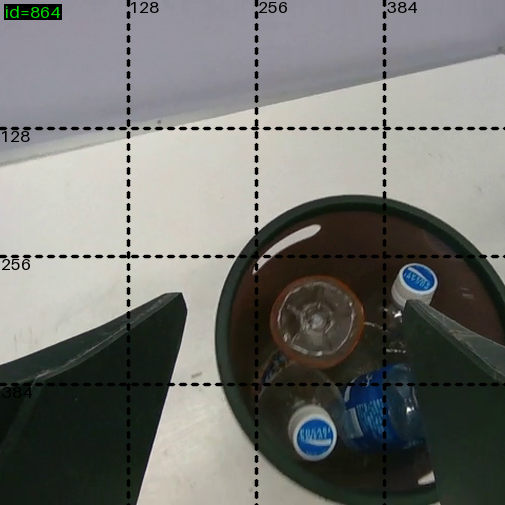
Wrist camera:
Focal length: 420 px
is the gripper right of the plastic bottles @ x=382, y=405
no
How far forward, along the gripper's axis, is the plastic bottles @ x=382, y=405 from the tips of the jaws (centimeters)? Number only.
3.0
